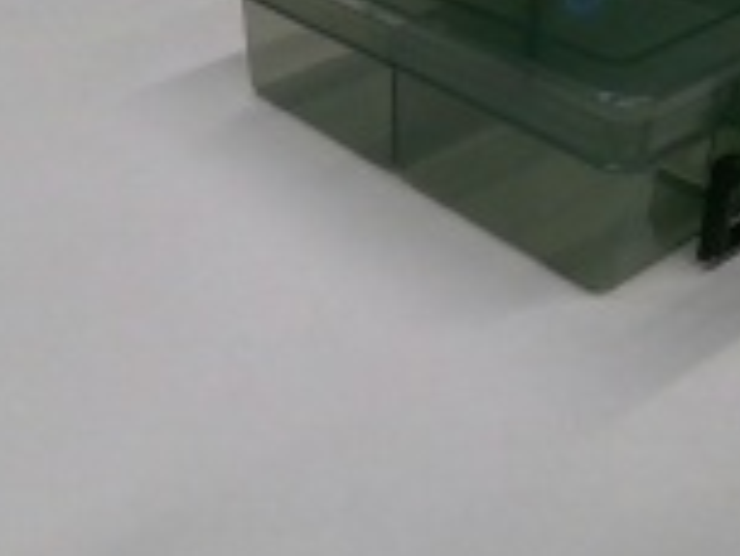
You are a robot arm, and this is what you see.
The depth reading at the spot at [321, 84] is 10.7 inches.
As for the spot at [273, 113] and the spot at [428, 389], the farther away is the spot at [273, 113].
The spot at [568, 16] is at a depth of 9.2 inches.
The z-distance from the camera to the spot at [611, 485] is 7.4 inches.
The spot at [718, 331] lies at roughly 8.7 inches from the camera.
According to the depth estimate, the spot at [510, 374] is 8.3 inches from the camera.
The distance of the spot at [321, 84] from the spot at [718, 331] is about 4.5 inches.
